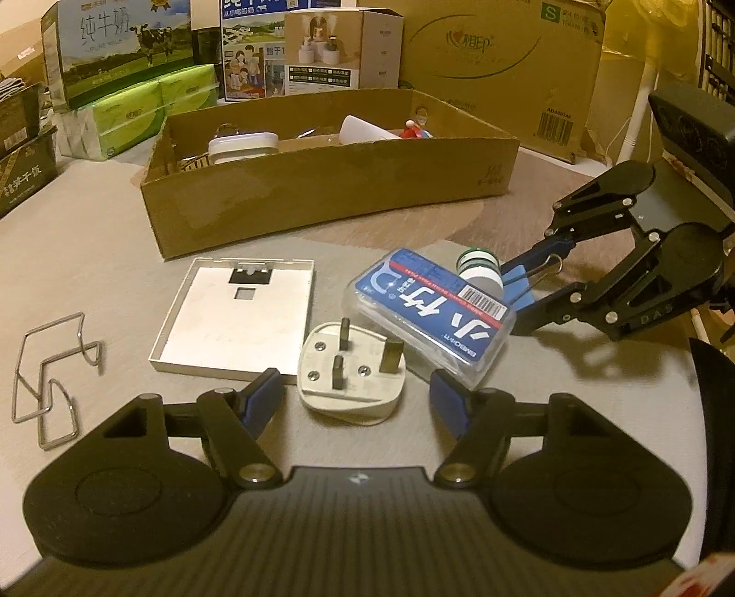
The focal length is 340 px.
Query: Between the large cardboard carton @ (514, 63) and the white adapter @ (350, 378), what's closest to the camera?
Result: The white adapter is closest.
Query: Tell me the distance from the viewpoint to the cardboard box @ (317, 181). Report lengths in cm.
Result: Roughly 23.8 cm.
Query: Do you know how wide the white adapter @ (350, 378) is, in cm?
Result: About 5.0 cm, judging by the image.
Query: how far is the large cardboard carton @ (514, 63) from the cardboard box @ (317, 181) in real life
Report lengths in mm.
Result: Just about 402 mm.
